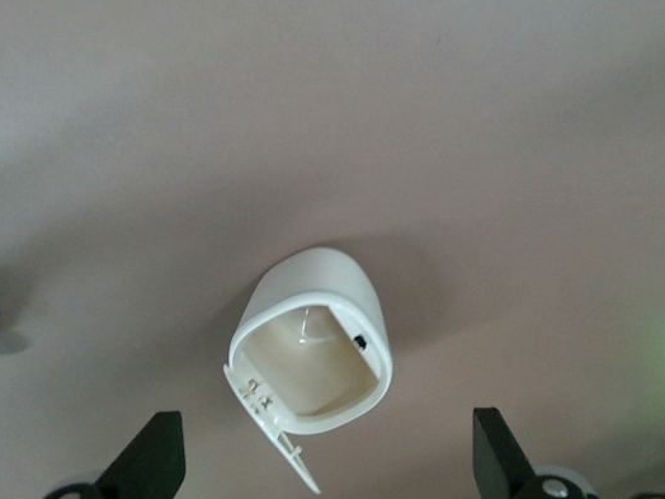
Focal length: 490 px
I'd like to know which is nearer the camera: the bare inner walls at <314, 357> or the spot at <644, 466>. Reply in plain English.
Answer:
Closer: the bare inner walls at <314, 357>
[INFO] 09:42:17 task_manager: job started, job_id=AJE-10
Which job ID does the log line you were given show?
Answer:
The job ID in the log line is AJE-10.
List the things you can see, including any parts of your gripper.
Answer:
White container with open lid, two dark gripper fingers, plain pale surface
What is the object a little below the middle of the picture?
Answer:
An open white container
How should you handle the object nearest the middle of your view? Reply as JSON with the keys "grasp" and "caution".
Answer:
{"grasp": "close gently on the two sides of the body", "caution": "avoid pulling or bending the open flap"}
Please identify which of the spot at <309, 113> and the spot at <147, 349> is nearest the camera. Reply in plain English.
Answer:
The spot at <309, 113>, I think.
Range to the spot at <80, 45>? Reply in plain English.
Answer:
The spot at <80, 45> sits about 46 cm away.
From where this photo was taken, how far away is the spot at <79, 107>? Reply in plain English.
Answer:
Close to 48 cm.
